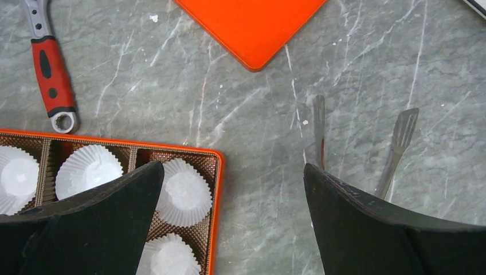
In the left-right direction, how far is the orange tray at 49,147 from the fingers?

left: 224 millimeters

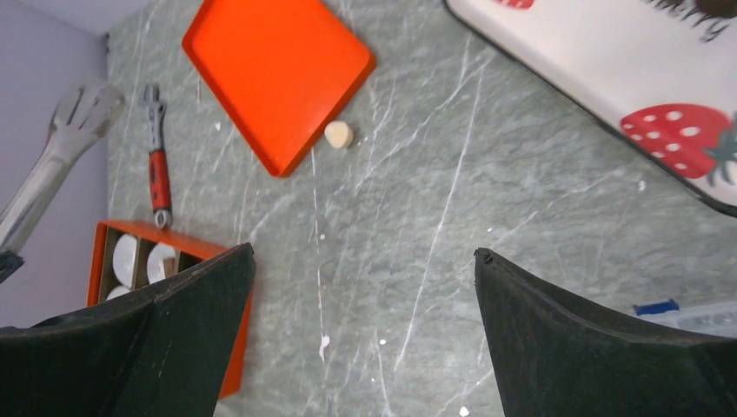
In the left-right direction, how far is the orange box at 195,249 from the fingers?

left: 239 millimeters

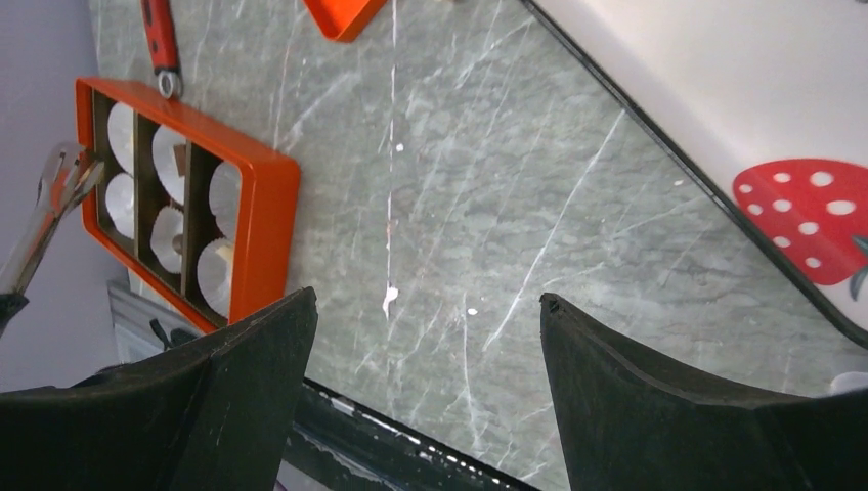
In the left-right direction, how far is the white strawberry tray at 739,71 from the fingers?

right: 162 millimeters

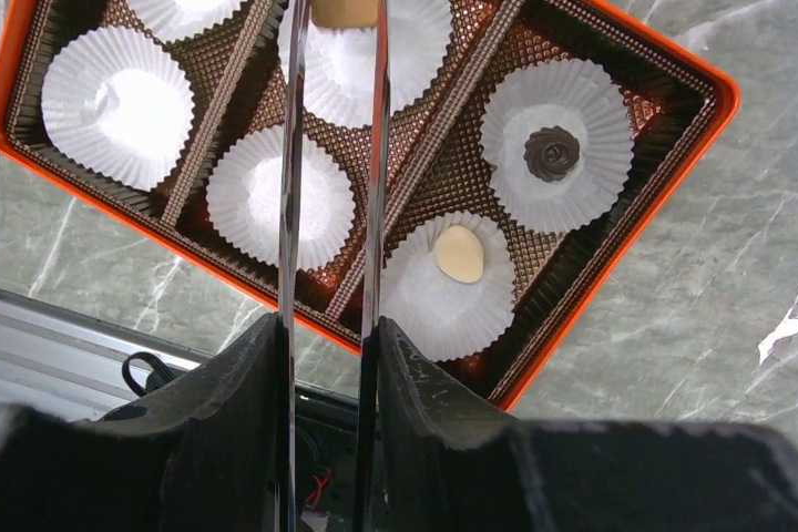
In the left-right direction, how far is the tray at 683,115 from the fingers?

right: 164 millimeters

